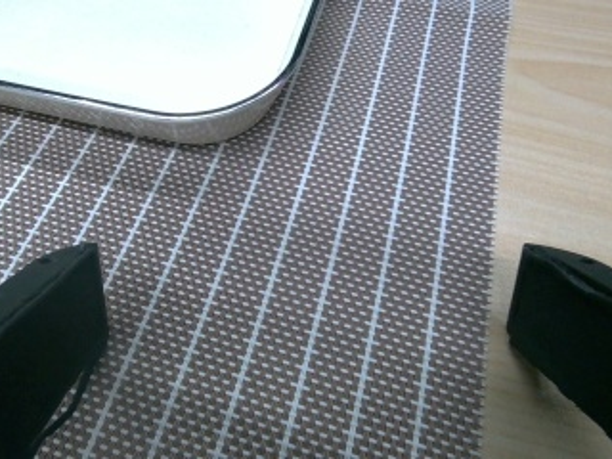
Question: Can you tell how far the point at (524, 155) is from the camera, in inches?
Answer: I'd say 4.9in.

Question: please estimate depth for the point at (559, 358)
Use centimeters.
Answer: Estimated at 7.6cm.

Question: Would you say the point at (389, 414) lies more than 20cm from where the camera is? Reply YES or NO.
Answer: NO

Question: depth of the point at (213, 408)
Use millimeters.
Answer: About 87mm from the camera.

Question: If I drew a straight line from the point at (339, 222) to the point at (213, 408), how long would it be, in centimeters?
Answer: ~5.4cm

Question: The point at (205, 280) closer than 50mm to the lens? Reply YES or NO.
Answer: NO

